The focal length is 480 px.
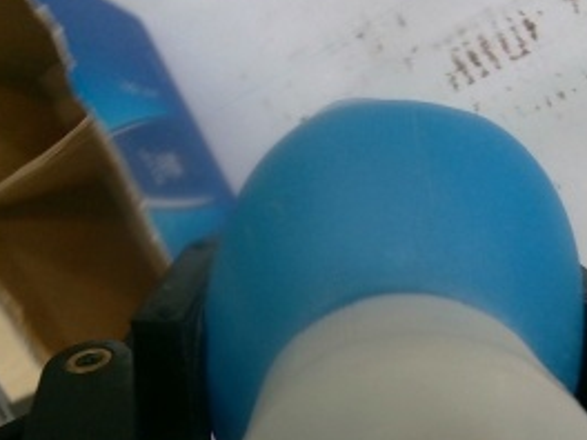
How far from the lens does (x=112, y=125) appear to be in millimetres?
246

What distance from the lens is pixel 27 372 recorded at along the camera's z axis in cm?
47.8

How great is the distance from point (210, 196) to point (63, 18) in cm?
13.5

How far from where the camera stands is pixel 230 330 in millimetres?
78

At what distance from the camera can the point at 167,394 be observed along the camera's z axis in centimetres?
7.6

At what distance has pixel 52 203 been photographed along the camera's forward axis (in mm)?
333

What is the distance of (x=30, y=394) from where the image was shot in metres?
0.484

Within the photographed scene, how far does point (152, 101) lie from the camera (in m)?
0.317

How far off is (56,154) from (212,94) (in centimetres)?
16.8

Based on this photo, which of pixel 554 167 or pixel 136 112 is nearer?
pixel 136 112

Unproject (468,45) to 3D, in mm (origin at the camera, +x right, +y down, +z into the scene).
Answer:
(131, -130, 357)

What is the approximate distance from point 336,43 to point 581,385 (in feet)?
1.089

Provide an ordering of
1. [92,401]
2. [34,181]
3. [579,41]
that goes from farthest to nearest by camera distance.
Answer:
[579,41] > [34,181] > [92,401]

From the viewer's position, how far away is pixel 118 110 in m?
0.262

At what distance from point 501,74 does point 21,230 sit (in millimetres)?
345

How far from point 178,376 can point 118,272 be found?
12.23 inches

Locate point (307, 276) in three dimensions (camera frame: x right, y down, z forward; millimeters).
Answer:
(2, 9, 72)

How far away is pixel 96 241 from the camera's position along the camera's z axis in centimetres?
35.9

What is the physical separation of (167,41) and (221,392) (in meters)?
0.358

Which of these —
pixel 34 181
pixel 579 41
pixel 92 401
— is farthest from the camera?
pixel 579 41

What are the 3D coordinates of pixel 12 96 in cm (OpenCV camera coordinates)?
(-19.9, -8.7, 35.3)

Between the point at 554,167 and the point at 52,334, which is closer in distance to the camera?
the point at 52,334

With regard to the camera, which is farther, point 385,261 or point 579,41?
point 579,41
